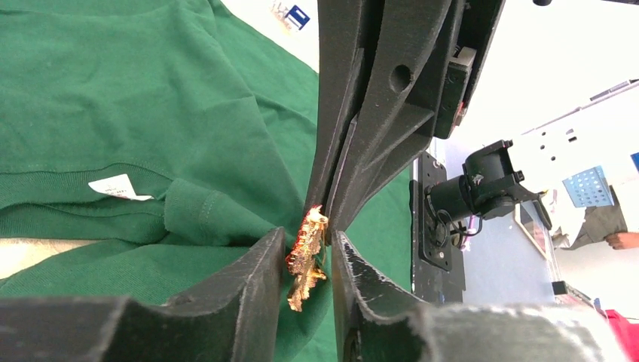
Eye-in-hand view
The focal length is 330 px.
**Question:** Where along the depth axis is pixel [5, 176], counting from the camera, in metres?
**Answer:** Approx. 0.19 m.

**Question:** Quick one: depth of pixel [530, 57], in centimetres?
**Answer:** Approx. 60 cm.

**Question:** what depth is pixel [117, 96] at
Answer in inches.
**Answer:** Approx. 10 in.

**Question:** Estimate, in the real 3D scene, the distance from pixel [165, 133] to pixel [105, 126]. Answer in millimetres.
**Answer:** Approx. 41 mm.

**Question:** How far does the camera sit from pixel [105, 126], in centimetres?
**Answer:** Approx. 24 cm.

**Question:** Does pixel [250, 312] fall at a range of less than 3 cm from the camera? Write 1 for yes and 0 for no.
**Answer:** 0

